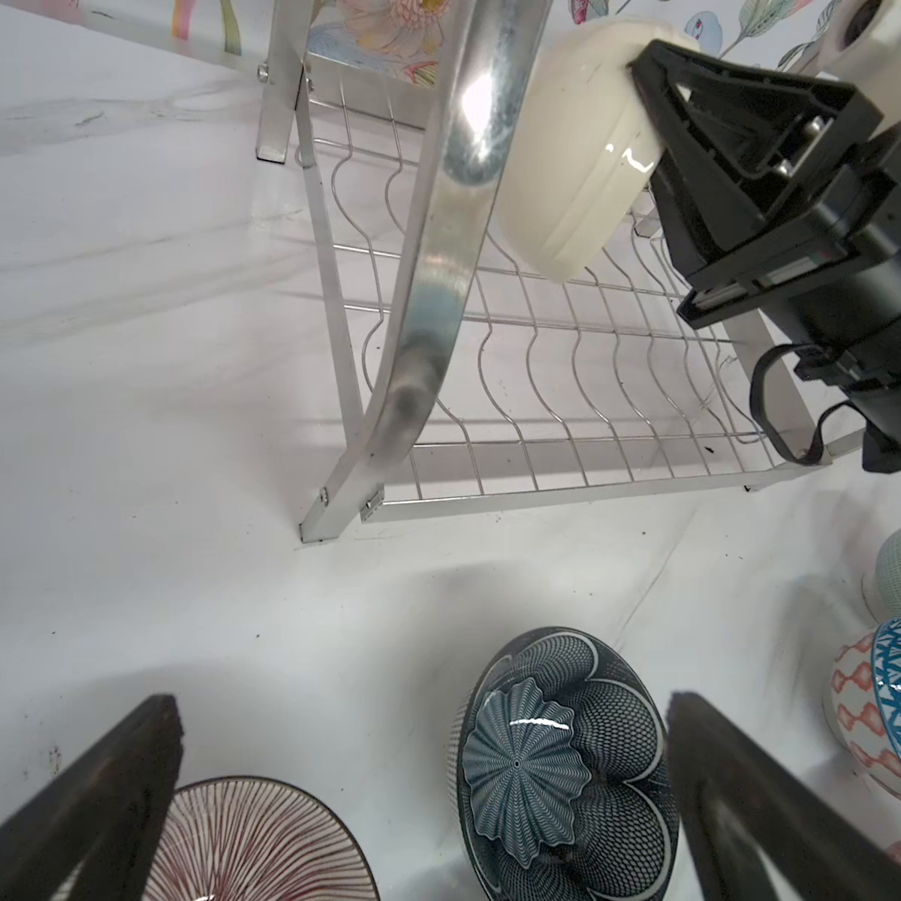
Where do I need to move, side to side and up and down, to be pointing at the blue lattice bowl at <555, 755> in m?
right by 0.070, down by 0.170

The blue lattice bowl at <555, 755>: still ahead of the fingertips after they advance 0.05 m in the direction they face? True or false?
True.

